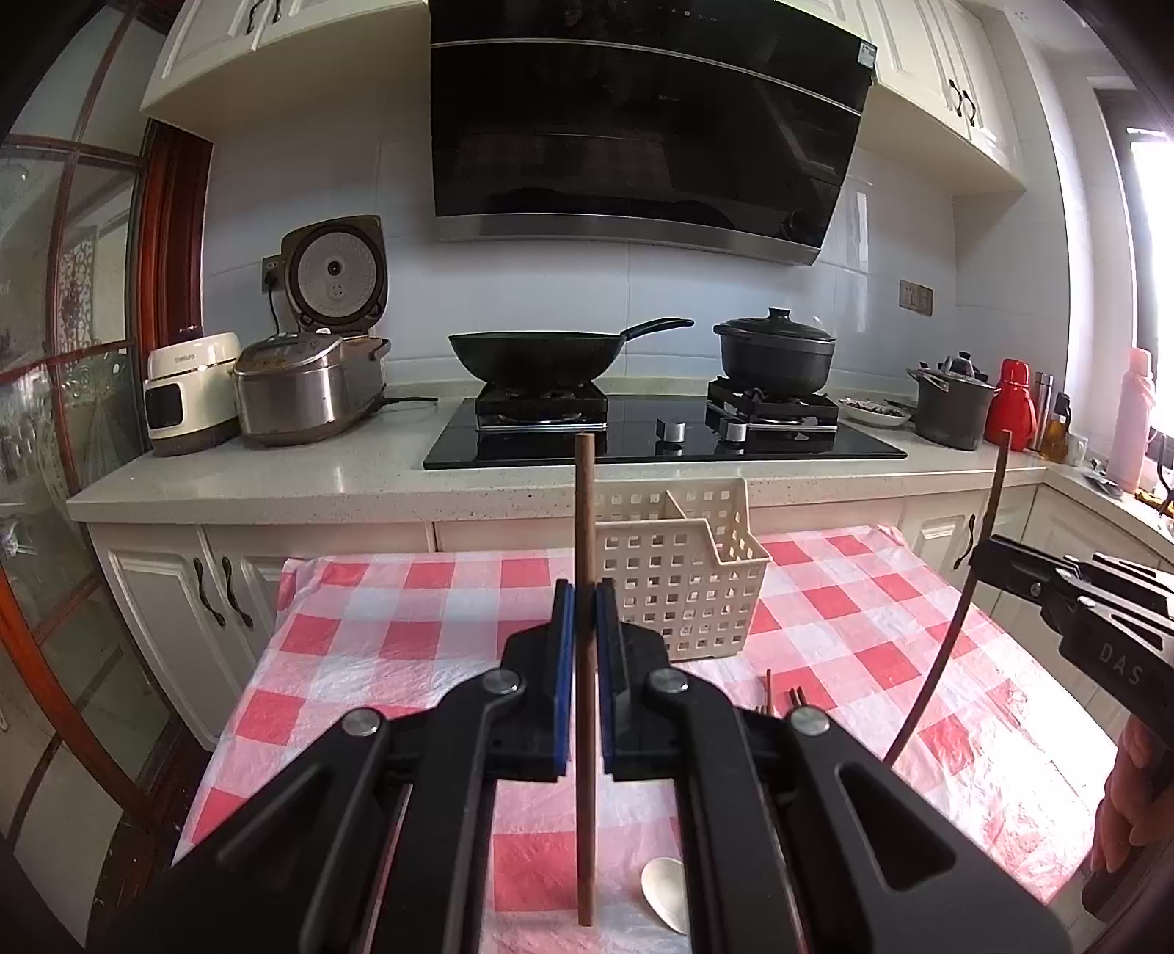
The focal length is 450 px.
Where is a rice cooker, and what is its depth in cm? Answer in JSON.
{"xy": [307, 382], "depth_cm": 63.2}
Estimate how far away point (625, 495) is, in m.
0.391
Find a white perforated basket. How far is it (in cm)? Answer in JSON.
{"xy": [679, 548], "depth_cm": 32.6}
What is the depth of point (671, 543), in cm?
32.4
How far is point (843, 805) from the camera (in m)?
0.042
